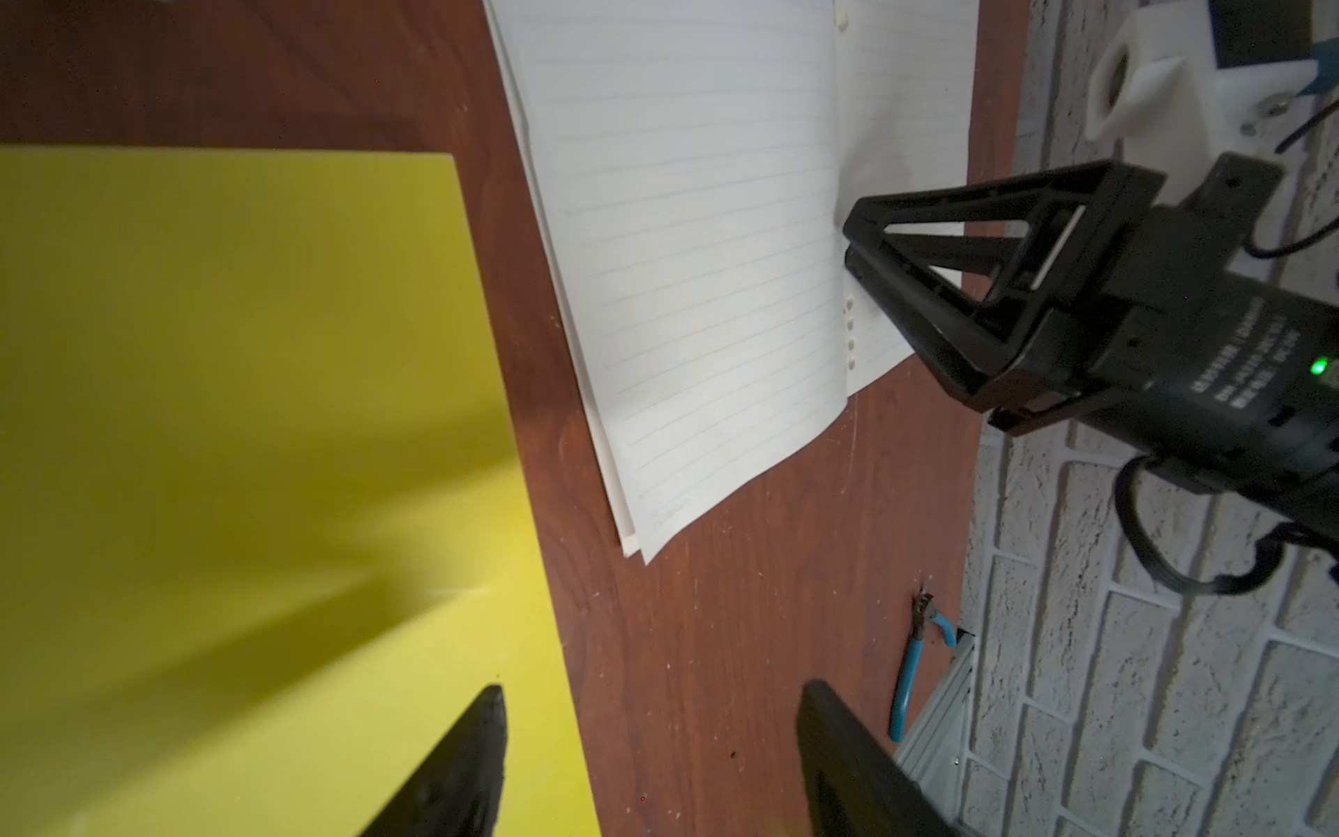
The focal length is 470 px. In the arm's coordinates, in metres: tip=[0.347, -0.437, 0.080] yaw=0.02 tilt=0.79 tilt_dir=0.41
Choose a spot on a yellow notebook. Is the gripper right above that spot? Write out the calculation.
Yellow notebook: pixel (272, 570)
Going straight down, the gripper lands at: (531, 584)
Gap right in the picture ≈ -0.055 m
Gap up in the picture ≈ 0.023 m
Picture right, in the arm's axes = (cos(yaw), sin(yaw)) = (cos(0.02), sin(0.02)) = (1.000, 0.020)
Picture up, in the arm's axes = (-sin(yaw), cos(yaw)) = (-0.020, 1.000)
Move = gap right × picture right + gap up × picture up = -0.055 × (1.000, 0.020) + 0.023 × (-0.020, 1.000) = (-0.055, 0.022) m
Target = tip + move = (0.347, -0.437) + (-0.055, 0.022) = (0.292, -0.415) m
Length of the move = √((-0.055)² + 0.022²) = 0.059 m
Lined up (within 0.02 m)? 0.059 ≥ 0.02, so no
